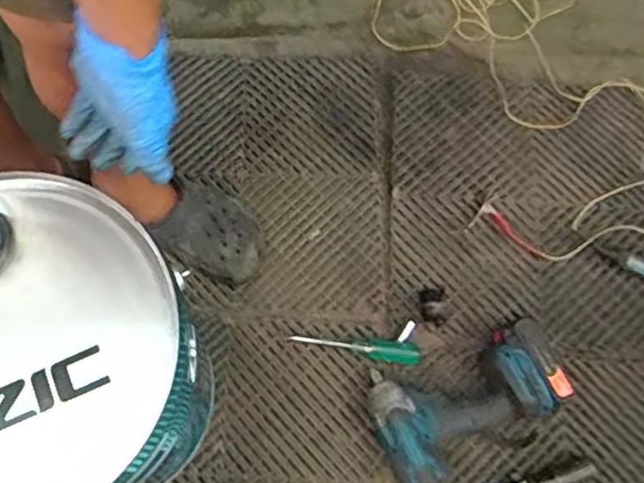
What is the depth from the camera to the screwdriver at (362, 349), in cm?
88.1
